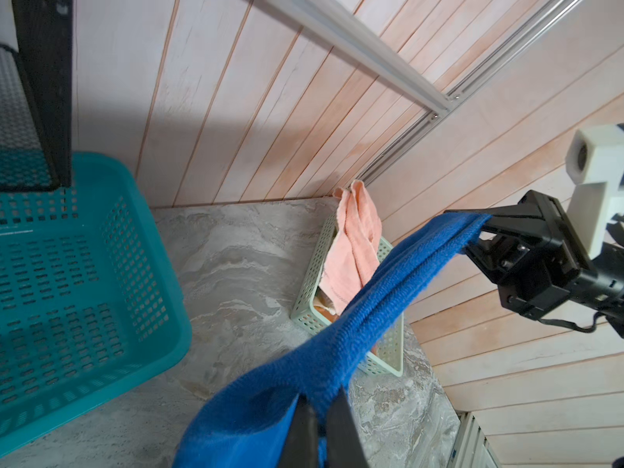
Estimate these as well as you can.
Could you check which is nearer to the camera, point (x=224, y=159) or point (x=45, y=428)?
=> point (x=45, y=428)
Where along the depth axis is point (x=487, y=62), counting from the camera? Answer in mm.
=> 596
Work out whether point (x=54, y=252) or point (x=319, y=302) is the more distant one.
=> point (x=319, y=302)
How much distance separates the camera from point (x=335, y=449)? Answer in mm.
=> 62
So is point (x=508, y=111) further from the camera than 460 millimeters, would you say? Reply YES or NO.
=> YES
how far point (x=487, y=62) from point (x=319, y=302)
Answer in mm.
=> 635
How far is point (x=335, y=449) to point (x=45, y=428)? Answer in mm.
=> 281
